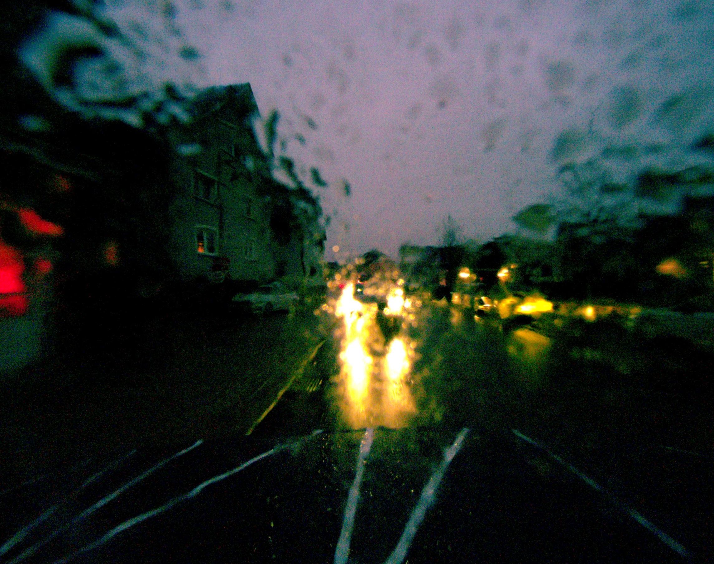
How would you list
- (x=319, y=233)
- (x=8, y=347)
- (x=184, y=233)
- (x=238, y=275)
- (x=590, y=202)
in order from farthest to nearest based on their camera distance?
(x=319, y=233), (x=238, y=275), (x=184, y=233), (x=590, y=202), (x=8, y=347)

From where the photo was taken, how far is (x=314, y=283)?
87.2 feet

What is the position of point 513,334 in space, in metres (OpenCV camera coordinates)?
(5.12, 1.73, 8.99)

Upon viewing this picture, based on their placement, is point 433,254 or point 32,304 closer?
point 32,304

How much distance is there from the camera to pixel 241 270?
1492cm

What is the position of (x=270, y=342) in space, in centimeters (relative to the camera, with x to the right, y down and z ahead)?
(-238, 169, 796)

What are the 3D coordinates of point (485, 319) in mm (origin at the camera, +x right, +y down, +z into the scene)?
(5716, 1689, 12305)

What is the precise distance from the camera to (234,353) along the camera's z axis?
268 inches

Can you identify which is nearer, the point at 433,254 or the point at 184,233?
the point at 184,233

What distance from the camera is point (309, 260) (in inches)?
998

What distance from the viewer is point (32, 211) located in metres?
5.26

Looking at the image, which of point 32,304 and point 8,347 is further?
point 32,304

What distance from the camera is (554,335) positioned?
8231 mm

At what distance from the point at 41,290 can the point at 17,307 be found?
1.45ft

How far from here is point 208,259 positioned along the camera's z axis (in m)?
12.6

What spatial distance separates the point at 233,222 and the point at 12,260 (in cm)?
969

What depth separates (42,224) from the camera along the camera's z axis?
538 centimetres

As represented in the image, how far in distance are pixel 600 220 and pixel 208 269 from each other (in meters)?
14.4

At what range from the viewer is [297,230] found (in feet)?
78.8

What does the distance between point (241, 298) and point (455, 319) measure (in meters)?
9.85

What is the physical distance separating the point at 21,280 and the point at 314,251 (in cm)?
2218

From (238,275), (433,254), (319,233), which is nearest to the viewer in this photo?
(238,275)

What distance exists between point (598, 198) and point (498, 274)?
900 inches
